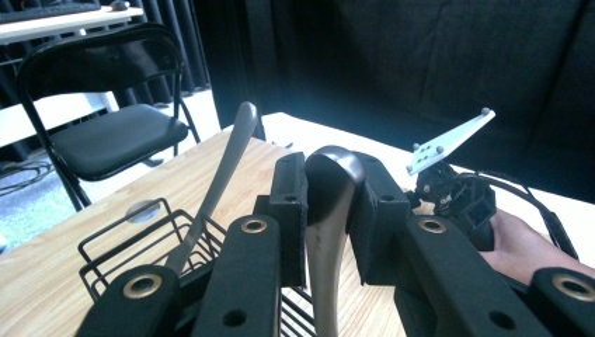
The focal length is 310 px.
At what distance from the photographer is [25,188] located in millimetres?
1566

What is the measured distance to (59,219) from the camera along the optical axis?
1359 mm

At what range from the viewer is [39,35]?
1085 millimetres

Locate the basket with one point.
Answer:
[122,243]

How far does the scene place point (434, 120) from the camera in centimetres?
116.0

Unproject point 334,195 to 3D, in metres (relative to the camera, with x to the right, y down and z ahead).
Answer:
(0.011, 0.008, 0.092)

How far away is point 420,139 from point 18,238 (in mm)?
1728

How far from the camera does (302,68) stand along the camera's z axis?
1.445 m

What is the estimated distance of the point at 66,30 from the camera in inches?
45.19

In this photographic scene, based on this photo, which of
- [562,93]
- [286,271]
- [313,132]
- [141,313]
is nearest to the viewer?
[141,313]

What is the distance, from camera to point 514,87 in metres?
0.949

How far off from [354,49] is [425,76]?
1.004 feet

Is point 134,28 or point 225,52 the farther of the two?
point 225,52

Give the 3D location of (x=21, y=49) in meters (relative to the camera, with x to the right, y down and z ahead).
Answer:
(-1.372, -0.592, 1.507)

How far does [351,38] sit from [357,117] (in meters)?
0.338

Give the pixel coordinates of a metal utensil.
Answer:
[322,246]

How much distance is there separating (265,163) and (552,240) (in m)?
0.393

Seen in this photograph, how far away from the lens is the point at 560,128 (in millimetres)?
925

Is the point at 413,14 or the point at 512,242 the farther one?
the point at 413,14
